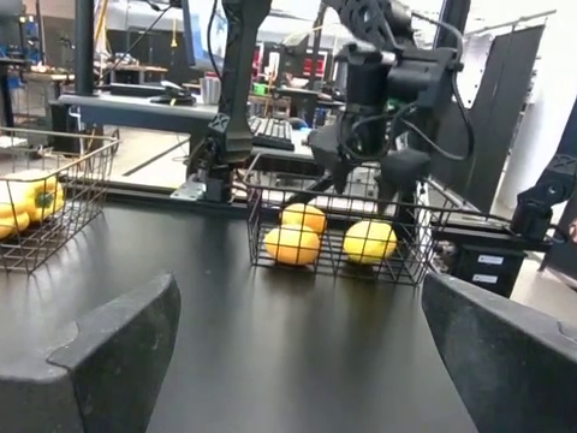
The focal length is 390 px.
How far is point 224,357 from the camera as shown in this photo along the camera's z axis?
0.365 m

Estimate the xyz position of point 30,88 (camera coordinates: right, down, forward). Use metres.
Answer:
(-2.958, -1.469, 4.300)

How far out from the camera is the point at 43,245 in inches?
20.25

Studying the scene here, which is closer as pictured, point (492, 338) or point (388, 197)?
point (492, 338)

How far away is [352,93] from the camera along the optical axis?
0.497m

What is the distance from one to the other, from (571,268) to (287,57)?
3.155 m

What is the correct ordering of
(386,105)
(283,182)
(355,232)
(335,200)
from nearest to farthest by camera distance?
(386,105)
(355,232)
(335,200)
(283,182)

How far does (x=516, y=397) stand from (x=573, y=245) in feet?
10.380

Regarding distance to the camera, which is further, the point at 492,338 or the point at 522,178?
the point at 522,178

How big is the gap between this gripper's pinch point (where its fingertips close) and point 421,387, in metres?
0.315

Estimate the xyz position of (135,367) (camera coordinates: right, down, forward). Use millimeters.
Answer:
(-31, 30, 76)

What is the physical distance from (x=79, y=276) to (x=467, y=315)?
47.5 centimetres

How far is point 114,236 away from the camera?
1.877ft

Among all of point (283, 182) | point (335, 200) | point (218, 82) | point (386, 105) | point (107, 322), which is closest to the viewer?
point (107, 322)

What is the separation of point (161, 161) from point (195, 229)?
3.438 m

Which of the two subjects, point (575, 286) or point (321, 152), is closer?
point (321, 152)

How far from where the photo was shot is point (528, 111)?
3628mm

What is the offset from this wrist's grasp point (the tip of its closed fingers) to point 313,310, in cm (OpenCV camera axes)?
(2.4, 9.1, 35.2)

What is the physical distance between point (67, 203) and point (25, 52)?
3.974m

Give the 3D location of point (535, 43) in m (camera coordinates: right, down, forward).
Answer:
(2.094, -1.467, 3.411)

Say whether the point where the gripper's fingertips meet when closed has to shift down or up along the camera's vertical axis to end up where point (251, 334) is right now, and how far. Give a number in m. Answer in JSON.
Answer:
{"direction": "down", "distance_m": 0.103}

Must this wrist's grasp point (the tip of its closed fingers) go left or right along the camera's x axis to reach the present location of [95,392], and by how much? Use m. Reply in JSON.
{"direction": "left", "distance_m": 0.037}

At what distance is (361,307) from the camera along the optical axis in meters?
0.483

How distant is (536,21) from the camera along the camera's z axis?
3.573 metres

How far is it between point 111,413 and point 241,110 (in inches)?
25.38

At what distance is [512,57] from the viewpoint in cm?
356.9

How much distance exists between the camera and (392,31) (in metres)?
0.462
